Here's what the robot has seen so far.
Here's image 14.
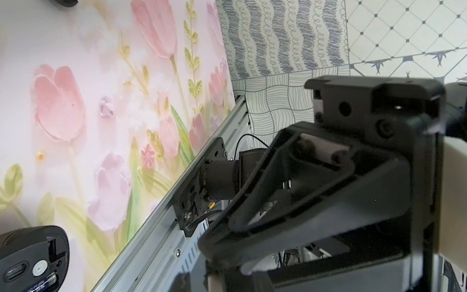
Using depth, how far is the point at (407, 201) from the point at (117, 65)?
approximately 318 millimeters
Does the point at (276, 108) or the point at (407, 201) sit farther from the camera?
the point at (276, 108)
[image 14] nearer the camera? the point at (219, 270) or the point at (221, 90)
the point at (219, 270)
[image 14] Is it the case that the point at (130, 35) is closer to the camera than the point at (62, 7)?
nope
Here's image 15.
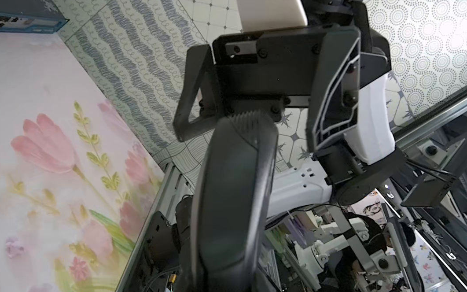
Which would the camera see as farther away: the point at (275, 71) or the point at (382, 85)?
the point at (382, 85)
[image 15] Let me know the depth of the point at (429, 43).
approximately 728 millimeters
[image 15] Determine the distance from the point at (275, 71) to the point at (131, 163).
approximately 503 millimeters
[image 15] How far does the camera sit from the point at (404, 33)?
approximately 719 millimeters
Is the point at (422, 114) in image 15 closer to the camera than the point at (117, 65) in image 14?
nope
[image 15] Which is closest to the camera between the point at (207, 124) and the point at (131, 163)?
the point at (207, 124)
